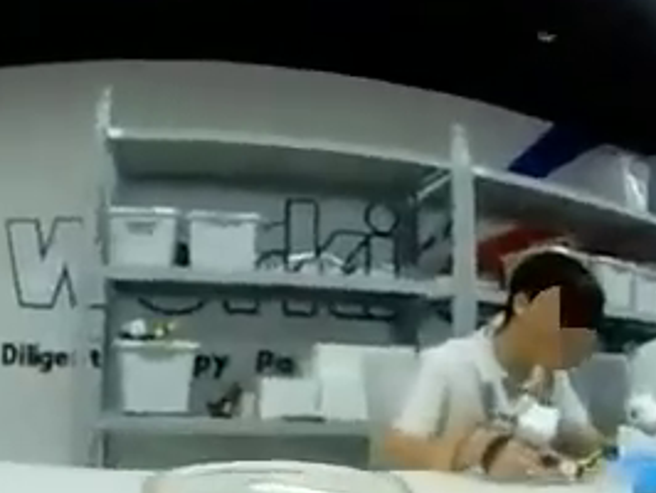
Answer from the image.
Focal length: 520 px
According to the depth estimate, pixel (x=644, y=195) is 2.59 metres from the camera.
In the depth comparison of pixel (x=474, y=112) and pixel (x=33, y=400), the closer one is pixel (x=33, y=400).
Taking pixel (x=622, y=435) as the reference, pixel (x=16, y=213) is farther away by 1.61 metres.
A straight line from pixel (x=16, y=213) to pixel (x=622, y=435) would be 2.63 metres long.
